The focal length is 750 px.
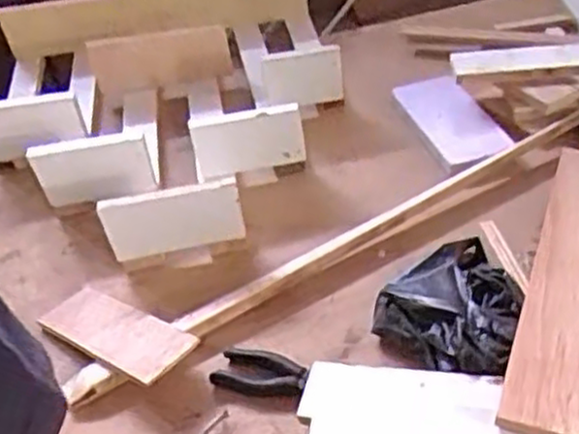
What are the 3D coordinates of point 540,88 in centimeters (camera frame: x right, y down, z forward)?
(33.9, -17.4, 99.0)

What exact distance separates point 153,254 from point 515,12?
0.710 meters

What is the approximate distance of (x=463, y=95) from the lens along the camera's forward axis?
103.2 centimetres

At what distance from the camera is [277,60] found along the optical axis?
3.490 ft

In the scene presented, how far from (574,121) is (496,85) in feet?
0.386

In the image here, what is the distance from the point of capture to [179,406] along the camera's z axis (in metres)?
0.755

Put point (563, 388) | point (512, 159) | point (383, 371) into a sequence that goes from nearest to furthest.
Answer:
point (563, 388)
point (383, 371)
point (512, 159)

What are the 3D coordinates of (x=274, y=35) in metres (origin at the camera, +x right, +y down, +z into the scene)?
(-0.019, -0.296, 1.271)

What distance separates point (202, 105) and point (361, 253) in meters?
0.405

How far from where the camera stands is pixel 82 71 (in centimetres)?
117.4

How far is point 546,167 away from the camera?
0.932 metres

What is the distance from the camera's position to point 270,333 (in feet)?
2.648

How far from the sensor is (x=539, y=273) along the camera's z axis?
76.8cm

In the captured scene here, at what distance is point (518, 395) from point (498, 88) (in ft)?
1.697

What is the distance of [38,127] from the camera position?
3.423 ft

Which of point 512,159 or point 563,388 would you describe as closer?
point 563,388

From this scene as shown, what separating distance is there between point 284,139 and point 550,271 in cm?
37.2

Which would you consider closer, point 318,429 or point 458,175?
point 318,429

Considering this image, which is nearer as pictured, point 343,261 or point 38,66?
point 343,261

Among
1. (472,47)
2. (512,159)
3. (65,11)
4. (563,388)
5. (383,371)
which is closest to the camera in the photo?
(563,388)

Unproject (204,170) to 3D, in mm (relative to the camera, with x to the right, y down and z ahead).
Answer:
(-105, -57, 984)

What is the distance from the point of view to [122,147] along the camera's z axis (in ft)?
3.152

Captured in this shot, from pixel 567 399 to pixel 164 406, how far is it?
392 mm
